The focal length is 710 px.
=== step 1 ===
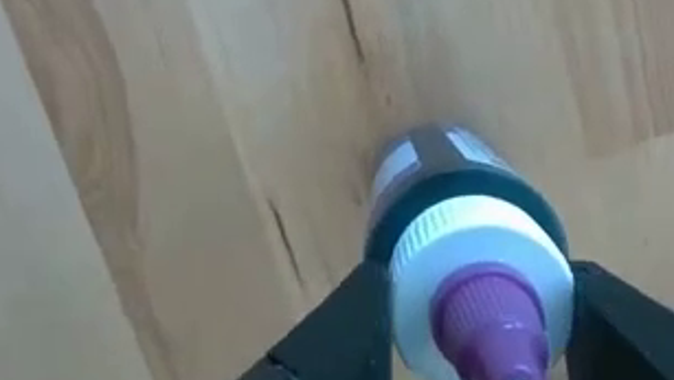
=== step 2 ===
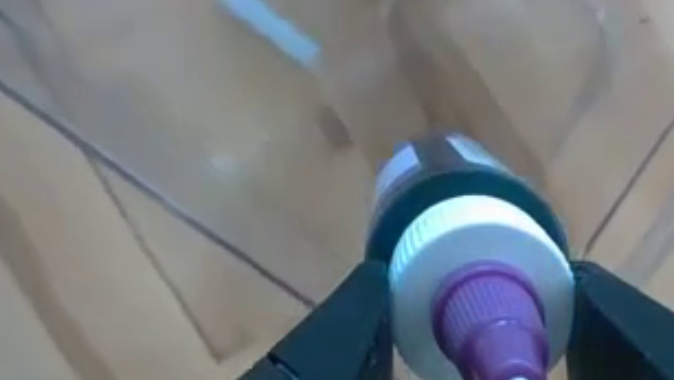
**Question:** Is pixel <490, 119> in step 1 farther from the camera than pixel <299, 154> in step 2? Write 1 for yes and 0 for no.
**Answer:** 0

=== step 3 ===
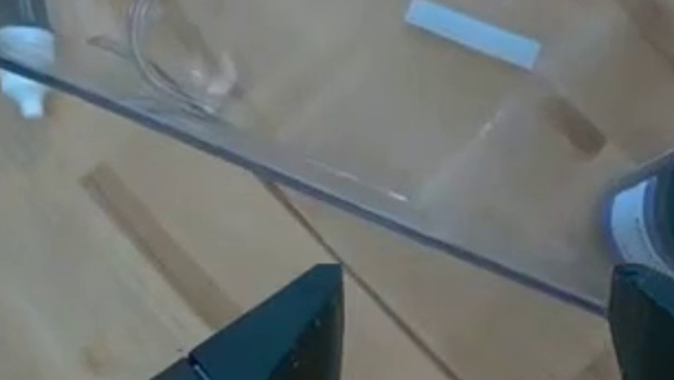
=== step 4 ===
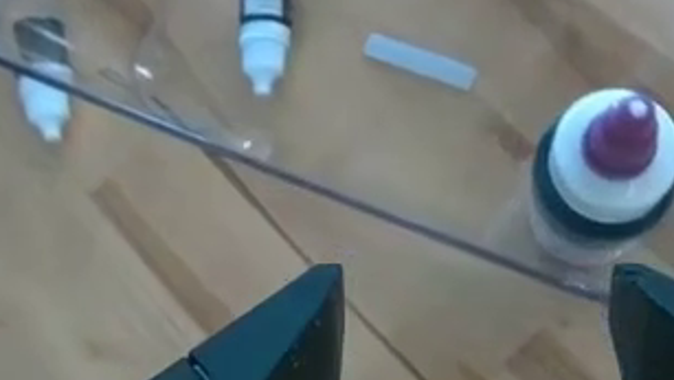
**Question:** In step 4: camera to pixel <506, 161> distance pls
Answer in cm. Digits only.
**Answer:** 25.4

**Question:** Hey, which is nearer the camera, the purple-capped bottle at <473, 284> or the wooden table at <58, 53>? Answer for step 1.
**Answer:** purple-capped bottle

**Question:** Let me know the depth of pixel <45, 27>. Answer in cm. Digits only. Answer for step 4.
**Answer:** 30.4

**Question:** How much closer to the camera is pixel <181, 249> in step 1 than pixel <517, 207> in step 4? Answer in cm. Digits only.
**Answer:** 4.8

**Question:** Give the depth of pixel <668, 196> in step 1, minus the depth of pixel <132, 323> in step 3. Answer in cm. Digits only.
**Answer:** -5.2

